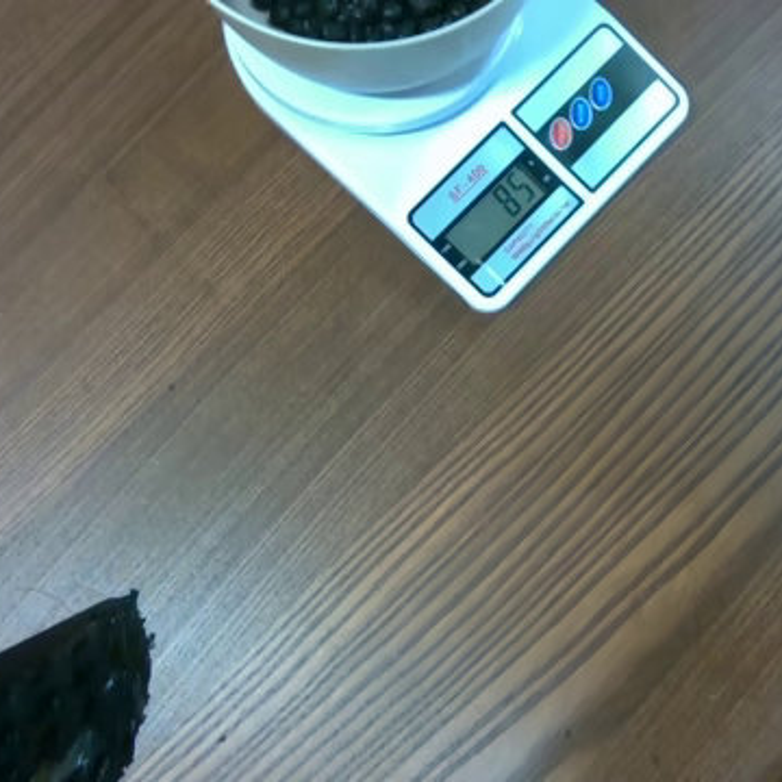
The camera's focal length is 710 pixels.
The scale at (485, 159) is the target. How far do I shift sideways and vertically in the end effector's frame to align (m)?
You'd move 0.003 meters left and 0.025 meters up.
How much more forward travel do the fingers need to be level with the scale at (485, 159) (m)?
Around 0.276 meters forward.
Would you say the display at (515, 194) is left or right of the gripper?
Right!
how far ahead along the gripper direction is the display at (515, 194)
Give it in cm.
Around 27.0 centimeters forward.
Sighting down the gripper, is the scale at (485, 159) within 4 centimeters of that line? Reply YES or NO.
YES.
